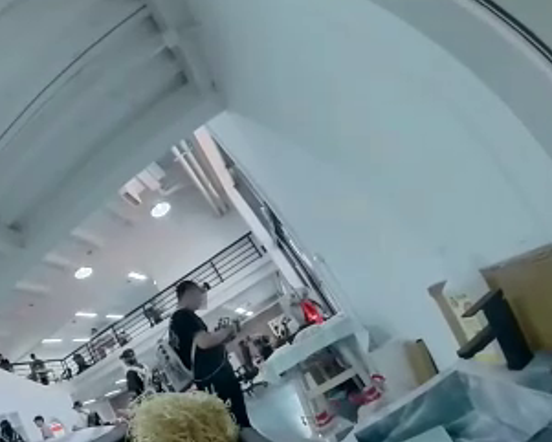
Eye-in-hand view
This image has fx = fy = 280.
- Which object, the spot at pixel (332, 342) or the spot at pixel (340, 430), has more distance to the camera?
- The spot at pixel (332, 342).
- Is it the case that the spot at pixel (274, 195) lies farther from the camera than the spot at pixel (132, 74)?
- Yep.
- camera to the spot at pixel (101, 55) distance pls
- Approx. 1.39 metres.
